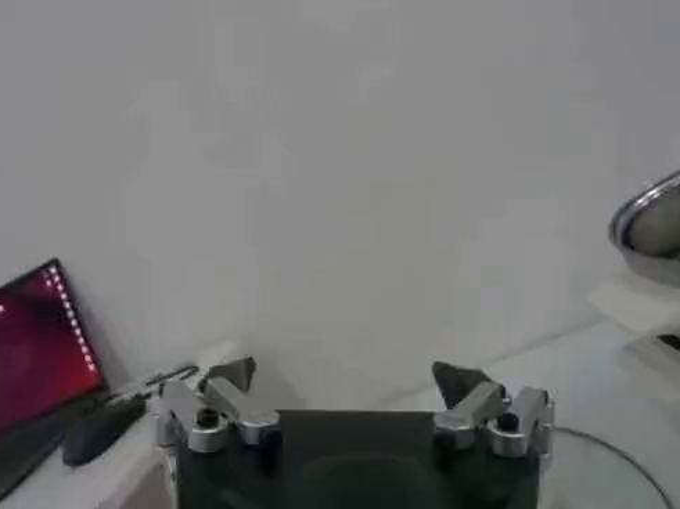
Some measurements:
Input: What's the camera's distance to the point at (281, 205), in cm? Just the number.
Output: 69.7
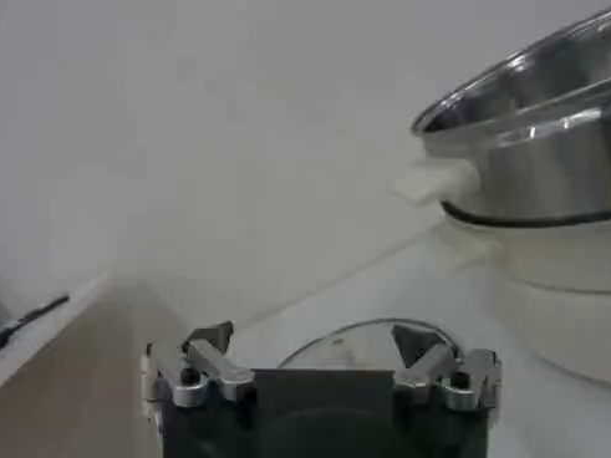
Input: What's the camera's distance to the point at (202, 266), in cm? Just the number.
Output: 70.6
